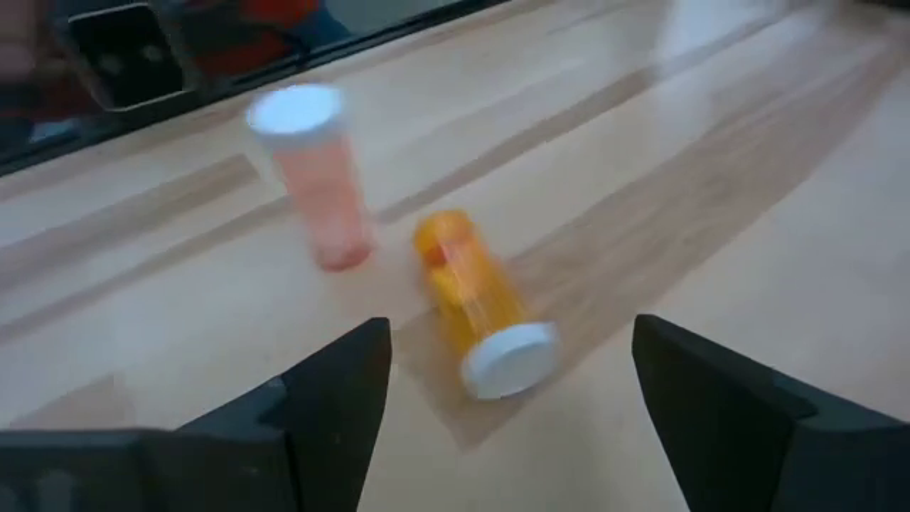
Question: If the paler bottle located at <316, 179> started tipping sideways toward the orange bottle located at <469, 290>, which side of the paler bottle located at <316, 179>, left or right as the camera sees it, would need a brace?
Answer: right

Question: The paler bottle located at <316, 179> is not as close as the orange bottle located at <469, 290> to which side edge of the photo, right or left?
Answer: right

Question: Turn the image a quarter turn anticlockwise: which of the paler bottle located at <316, 179> or the orange bottle located at <469, 290> is then nearer the left-hand edge?
Answer: the paler bottle

Question: If detections are sorted by top-left-origin y in descending order, which comes first, the orange bottle located at <469, 290> or the paler bottle located at <316, 179>?
Answer: the orange bottle

